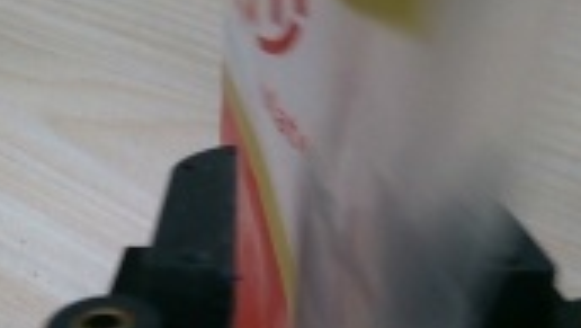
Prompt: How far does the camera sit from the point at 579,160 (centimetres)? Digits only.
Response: 23.0

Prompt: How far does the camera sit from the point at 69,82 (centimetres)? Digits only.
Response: 25.0

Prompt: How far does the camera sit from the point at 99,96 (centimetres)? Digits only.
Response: 24.6

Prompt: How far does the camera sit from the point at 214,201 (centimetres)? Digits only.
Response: 9.2

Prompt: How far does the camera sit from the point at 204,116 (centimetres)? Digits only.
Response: 23.9

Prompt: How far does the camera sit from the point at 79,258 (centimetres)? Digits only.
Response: 19.8

